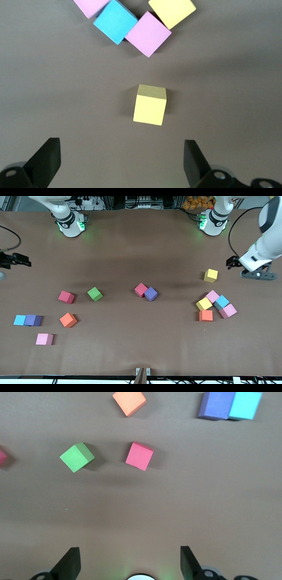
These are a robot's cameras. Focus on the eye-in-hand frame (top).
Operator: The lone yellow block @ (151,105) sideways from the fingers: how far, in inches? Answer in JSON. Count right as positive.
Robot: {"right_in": 1.6}
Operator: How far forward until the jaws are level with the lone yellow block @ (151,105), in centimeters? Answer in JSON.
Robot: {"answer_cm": 25.8}
